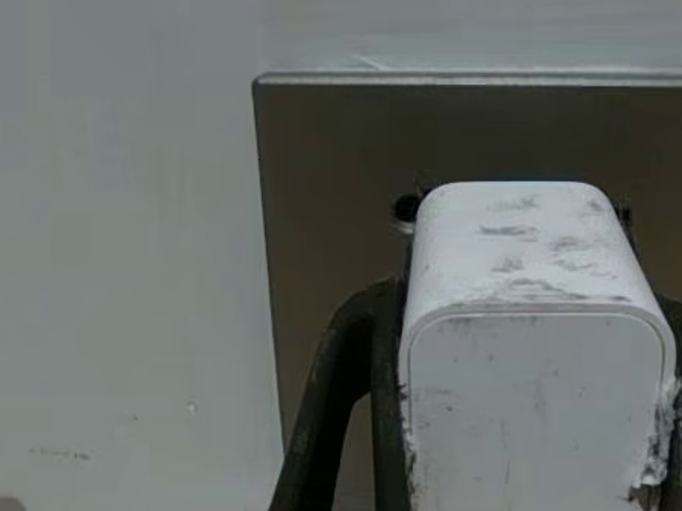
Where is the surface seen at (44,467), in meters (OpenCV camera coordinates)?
(-0.067, 0.048, 0.228)

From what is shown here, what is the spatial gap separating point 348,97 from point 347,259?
29 mm

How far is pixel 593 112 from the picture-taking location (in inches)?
6.92

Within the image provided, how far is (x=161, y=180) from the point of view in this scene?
8.05 inches

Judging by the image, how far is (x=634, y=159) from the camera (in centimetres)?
17.7

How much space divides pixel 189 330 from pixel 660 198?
99mm

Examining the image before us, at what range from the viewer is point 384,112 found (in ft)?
0.59

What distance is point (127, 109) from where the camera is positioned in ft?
0.66

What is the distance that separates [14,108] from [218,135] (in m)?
0.04

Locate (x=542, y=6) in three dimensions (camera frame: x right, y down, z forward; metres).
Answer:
(0.037, -0.045, 0.184)

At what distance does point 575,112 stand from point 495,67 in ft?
0.07

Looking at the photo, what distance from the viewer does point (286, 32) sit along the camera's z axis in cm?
19.3

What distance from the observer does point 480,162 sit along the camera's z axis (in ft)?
0.59

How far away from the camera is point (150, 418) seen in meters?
0.22

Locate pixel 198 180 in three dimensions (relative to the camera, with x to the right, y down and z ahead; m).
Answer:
(-0.028, -0.014, 0.203)

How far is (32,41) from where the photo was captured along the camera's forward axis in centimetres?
20.1
